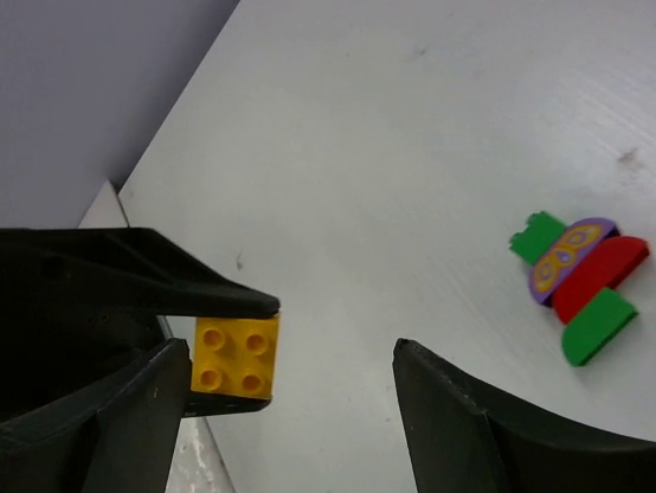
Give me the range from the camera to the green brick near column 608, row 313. ~26.4 centimetres
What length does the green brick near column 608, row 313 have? ~4.4 centimetres
